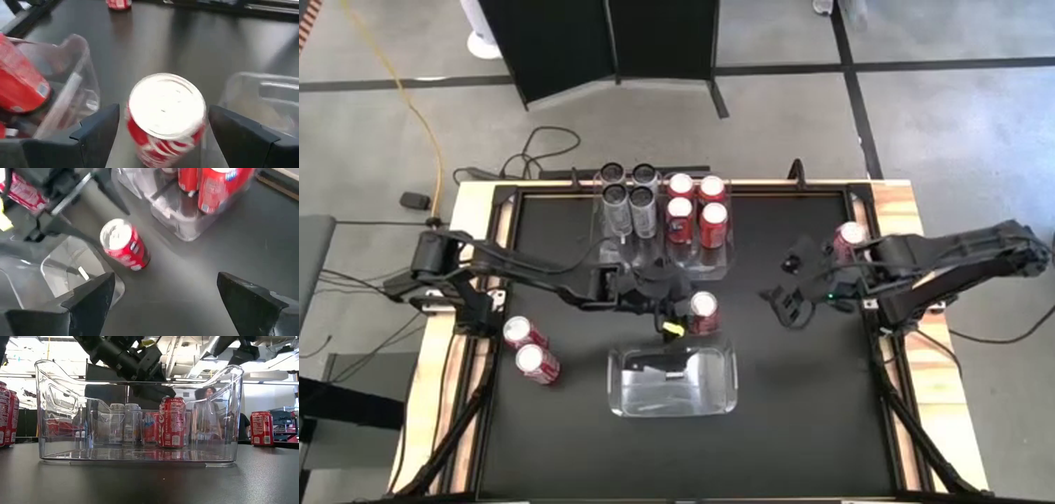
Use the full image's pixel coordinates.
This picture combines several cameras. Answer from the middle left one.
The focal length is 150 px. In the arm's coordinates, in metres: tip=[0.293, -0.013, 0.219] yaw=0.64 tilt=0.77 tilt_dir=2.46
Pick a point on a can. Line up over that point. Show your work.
Can: pixel (124, 244)
Where the gripper would land: (183, 301)
Gap right in the image ~ -0.078 m
Gap up in the image ~ 0.077 m
Image right, in the arm's axes = (cos(yaw), sin(yaw)) = (cos(0.64), sin(0.64)) = (0.802, 0.597)
Image up, in the arm's axes = (-sin(yaw), cos(yaw)) = (-0.597, 0.802)
Move = gap right * image right + gap up * image up = -0.078 * (0.802, 0.597) + 0.077 * (-0.597, 0.802) = (-0.109, 0.015) m
New position = tip + move = (0.293, -0.013) + (-0.109, 0.015) = (0.184, 0.002) m
Length of the move = sqrt((-0.109)**2 + 0.015**2) = 0.110 m
Already lined up (within 0.02 m)? 0.110 >= 0.02, so no
